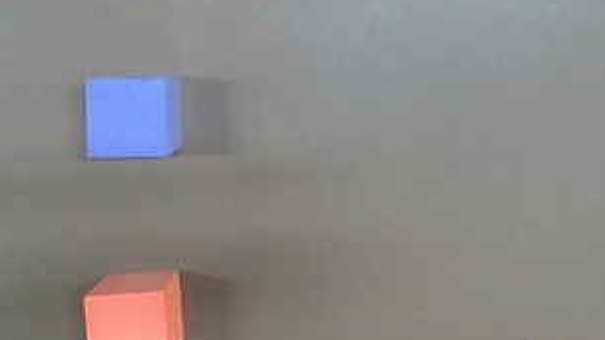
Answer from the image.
So how far away from us is the blue block seen at (134, 112) in this picture (cm)?
approximately 58.0 centimetres
Quick one: is the blue block seen at (134, 112) under 12 centimetres wide? (Y/N)
Y
how far is it the blue block seen at (134, 112) to the orange block seen at (134, 317)
[cm]
approximately 15.9 centimetres
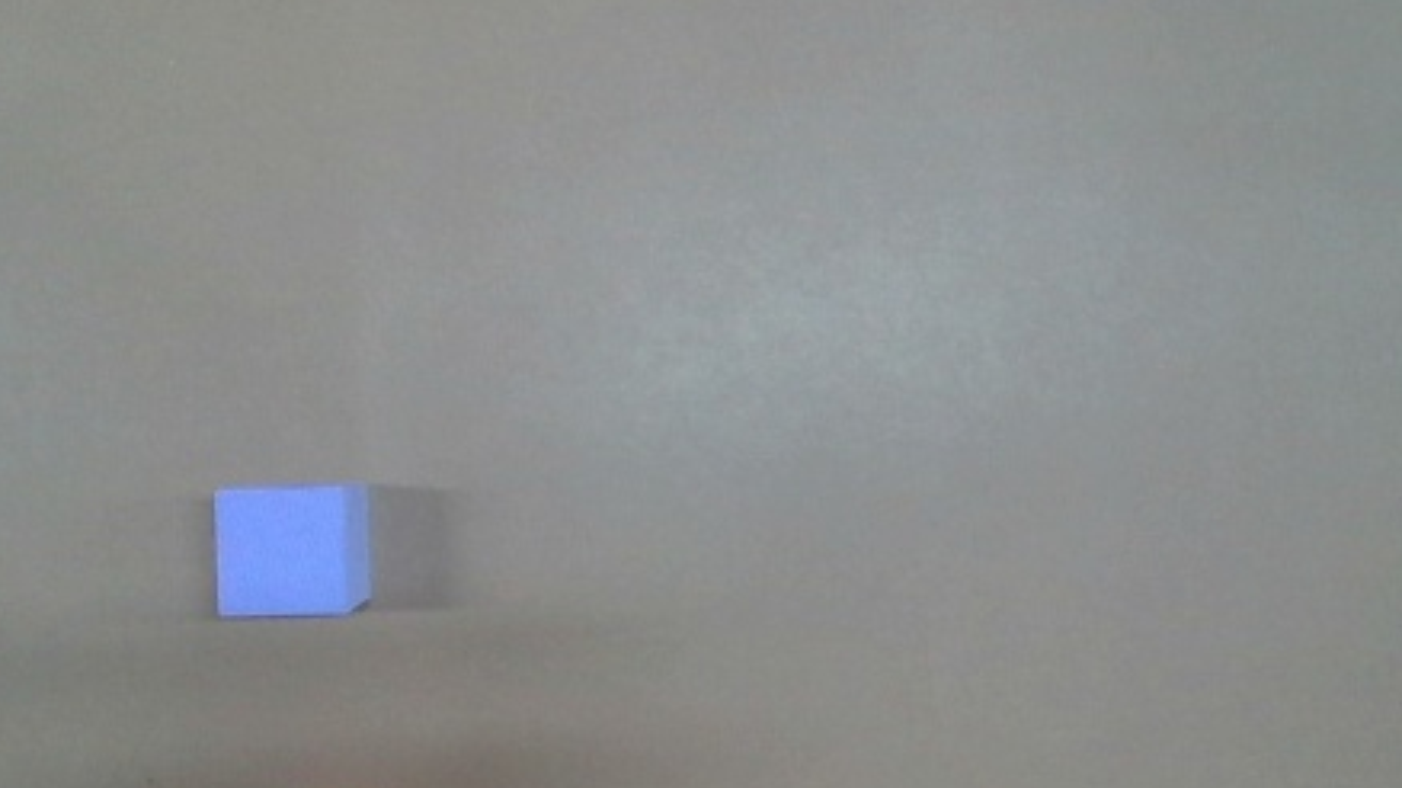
So how far away from us is the blue block seen at (286, 542) in this picture (cm)?
approximately 57.8 centimetres
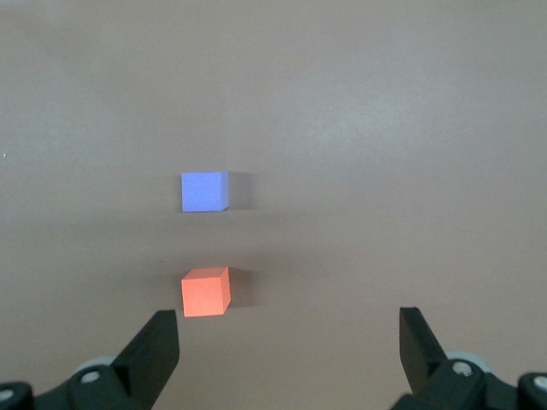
So how far away from us is the orange block seen at (206, 295) in this picture (cm)?
approximately 59.0 centimetres
